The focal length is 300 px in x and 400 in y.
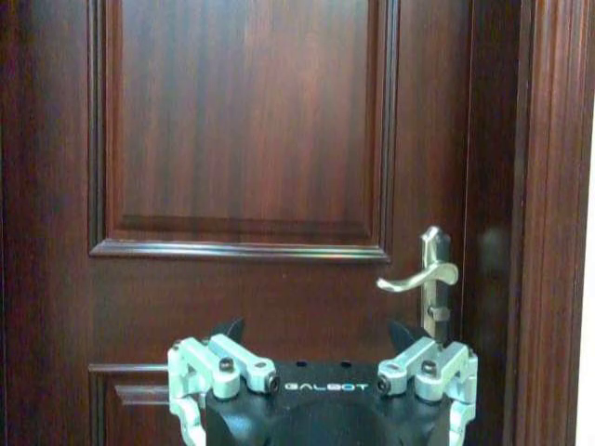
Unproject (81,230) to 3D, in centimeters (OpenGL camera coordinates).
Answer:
(-31.1, -0.4, -43.0)

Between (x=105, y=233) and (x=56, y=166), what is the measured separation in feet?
0.31

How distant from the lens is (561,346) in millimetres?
355

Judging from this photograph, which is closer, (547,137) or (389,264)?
(547,137)

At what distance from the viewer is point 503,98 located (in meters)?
0.39

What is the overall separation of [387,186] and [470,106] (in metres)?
0.15

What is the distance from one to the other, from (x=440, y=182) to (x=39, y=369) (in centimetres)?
62.0

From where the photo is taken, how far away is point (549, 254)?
35.5 centimetres

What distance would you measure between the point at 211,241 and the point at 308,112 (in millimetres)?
201

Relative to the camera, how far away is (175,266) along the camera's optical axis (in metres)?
0.44

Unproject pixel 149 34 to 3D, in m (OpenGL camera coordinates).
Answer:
(-0.213, 0.204, -0.427)

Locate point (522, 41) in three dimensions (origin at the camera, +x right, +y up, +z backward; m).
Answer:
(0.271, 0.170, -0.368)

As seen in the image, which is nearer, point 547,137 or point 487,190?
point 547,137

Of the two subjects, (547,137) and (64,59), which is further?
(64,59)

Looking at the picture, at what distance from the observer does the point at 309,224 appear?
1.488ft

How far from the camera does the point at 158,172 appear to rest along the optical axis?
43.8 centimetres

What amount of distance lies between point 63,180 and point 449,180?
0.56m

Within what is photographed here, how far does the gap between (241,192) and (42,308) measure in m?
0.31

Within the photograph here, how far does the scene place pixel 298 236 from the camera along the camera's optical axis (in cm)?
45.4

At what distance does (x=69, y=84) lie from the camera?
0.42m

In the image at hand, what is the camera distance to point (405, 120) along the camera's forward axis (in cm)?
45.2
